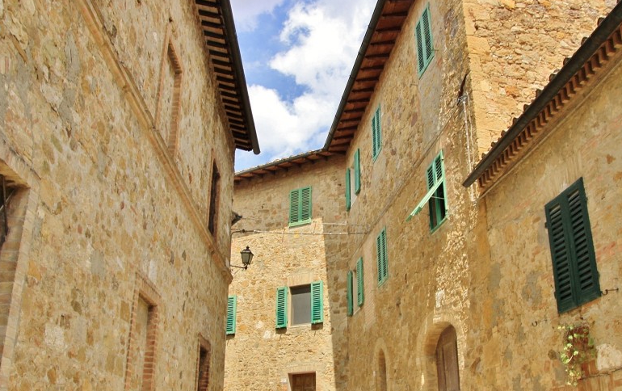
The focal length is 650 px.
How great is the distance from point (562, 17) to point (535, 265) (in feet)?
17.0

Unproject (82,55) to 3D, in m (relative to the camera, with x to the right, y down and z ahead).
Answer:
(-1.97, -1.21, 5.66)

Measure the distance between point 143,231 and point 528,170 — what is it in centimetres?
454

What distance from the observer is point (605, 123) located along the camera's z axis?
20.0ft

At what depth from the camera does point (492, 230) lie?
8299 millimetres

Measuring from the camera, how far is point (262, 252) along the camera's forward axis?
19221mm

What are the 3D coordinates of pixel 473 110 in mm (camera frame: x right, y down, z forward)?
(2333, -1220, 9199)

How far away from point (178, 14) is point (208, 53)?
2.15 metres

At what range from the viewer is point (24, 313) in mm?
4566

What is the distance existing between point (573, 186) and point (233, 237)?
1450 cm

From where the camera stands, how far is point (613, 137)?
5961 mm

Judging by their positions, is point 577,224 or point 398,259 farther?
point 398,259

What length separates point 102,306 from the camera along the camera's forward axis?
242 inches

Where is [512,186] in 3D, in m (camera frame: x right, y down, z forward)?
(2.48, -0.11, 7.88)

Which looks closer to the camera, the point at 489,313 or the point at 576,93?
the point at 576,93

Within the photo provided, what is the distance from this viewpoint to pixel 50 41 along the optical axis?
5.04 metres

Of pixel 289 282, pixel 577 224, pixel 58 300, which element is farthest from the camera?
pixel 289 282

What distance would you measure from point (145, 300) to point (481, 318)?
430cm

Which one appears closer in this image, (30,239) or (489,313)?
(30,239)

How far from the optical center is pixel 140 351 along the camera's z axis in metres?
7.62

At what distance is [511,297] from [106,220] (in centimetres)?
470

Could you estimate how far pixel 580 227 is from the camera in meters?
6.37

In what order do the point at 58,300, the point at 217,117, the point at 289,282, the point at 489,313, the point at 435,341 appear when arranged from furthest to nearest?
1. the point at 289,282
2. the point at 217,117
3. the point at 435,341
4. the point at 489,313
5. the point at 58,300
